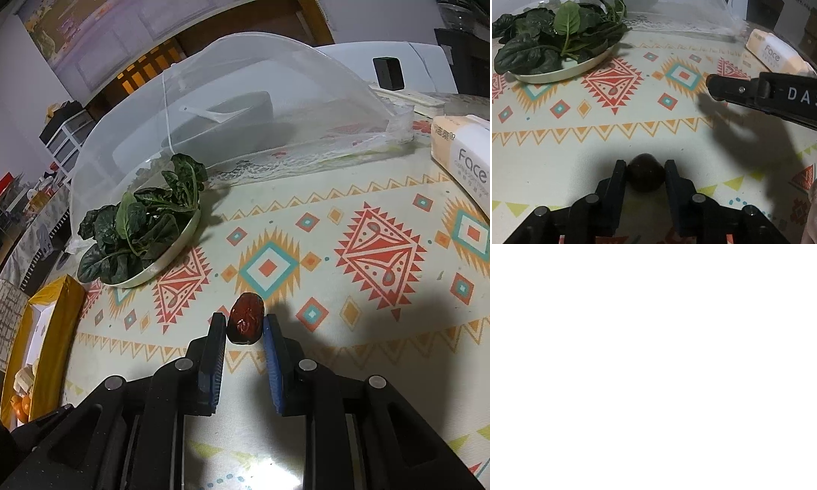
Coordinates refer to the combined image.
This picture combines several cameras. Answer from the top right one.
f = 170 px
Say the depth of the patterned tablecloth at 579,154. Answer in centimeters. 13.5 centimeters
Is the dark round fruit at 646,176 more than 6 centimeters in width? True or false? False
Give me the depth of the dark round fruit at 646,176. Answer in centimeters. 10.8 centimeters
